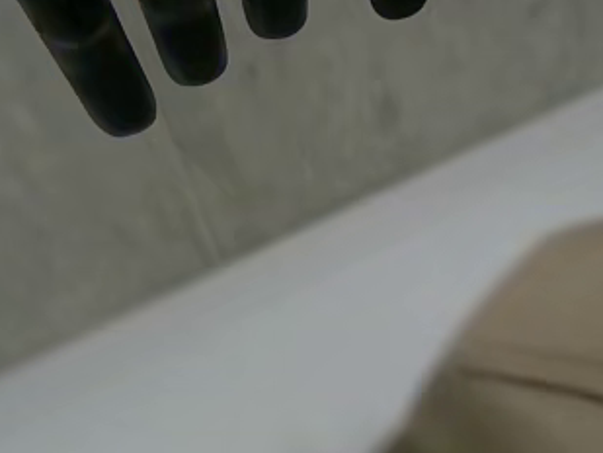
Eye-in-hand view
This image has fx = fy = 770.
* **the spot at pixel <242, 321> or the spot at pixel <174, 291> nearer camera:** The spot at pixel <242, 321>.
